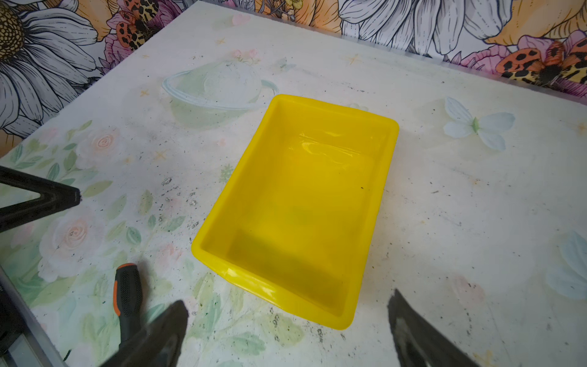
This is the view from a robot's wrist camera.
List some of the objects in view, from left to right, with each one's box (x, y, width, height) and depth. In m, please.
1. black orange screwdriver: [113, 263, 30, 85], 0.262 m
2. yellow plastic tray: [192, 95, 207, 234], 0.297 m

